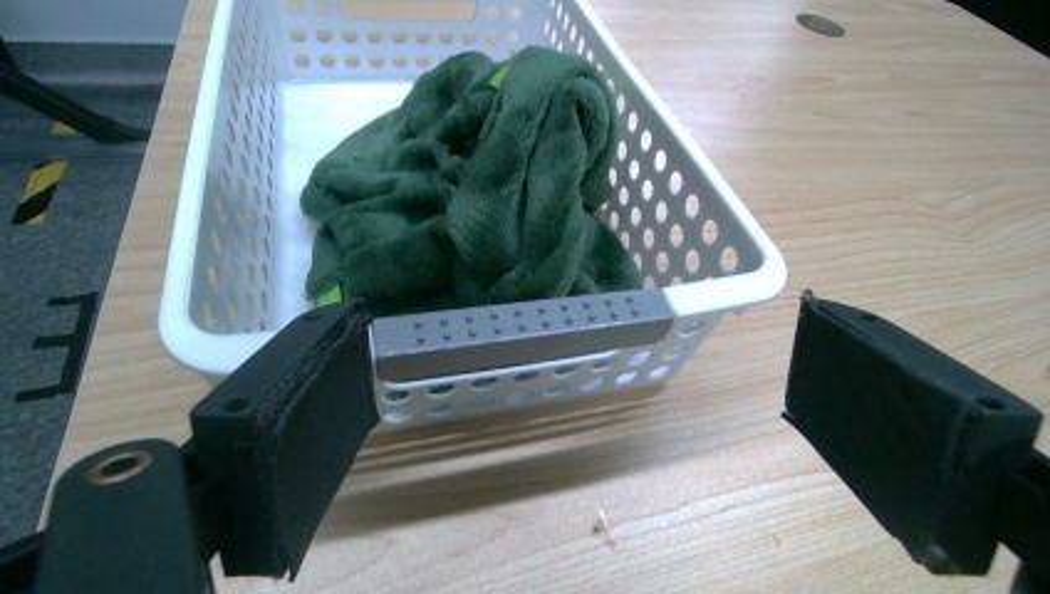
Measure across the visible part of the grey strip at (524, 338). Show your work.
Physical span ≈ 1.6 cm
Endpoints: (521, 302), (527, 361)
Span in the image = √((527 − 521)² + (361 − 302)²) = 59 px
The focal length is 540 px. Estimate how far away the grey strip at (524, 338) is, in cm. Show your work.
Depth = focal length × physical span / span in the image = 540 × 1.6 / 59 = 14.6 cm
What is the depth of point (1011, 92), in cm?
48.0
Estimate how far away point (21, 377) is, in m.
0.806
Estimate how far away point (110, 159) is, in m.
1.114
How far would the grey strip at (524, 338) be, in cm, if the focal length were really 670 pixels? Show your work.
Depth = focal length × physical span / span in the image = 670 × 1.6 / 59 = 18.2 cm
